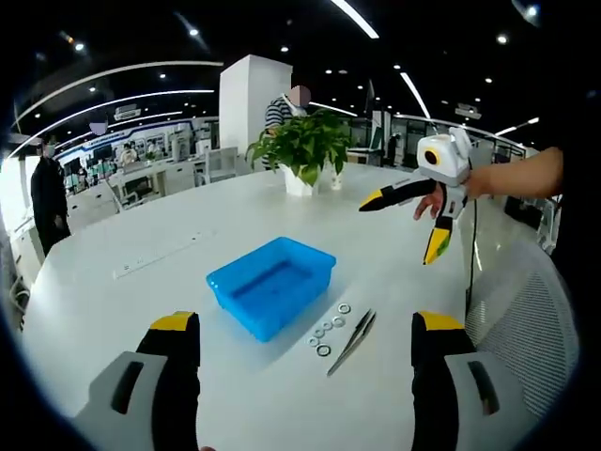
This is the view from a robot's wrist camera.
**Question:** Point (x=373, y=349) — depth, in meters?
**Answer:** 0.203

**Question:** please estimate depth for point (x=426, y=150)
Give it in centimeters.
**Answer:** 22.5

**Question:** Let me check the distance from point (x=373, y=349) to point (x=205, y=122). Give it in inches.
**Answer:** 240.8

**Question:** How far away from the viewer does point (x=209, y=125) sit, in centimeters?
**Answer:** 470.1

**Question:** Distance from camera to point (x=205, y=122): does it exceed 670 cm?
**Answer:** no

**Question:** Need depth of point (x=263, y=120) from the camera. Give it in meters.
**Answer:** 2.948

